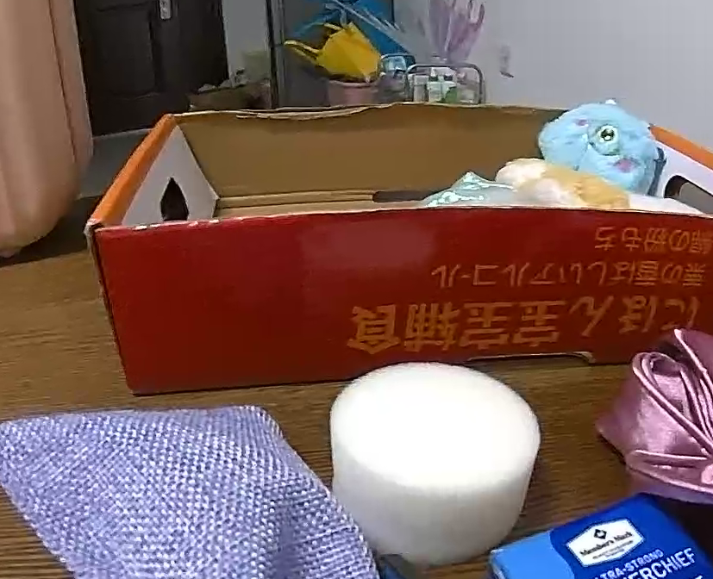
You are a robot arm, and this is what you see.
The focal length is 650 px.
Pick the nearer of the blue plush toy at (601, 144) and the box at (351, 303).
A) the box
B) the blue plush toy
A
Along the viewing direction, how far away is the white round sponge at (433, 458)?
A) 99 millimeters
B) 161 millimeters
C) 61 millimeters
B
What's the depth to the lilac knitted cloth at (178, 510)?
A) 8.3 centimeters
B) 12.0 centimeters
B
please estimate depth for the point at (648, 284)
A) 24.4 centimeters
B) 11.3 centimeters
A
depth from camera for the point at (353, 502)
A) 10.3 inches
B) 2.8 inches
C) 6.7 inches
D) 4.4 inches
C
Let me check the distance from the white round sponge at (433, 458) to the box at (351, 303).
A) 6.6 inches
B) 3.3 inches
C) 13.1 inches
B
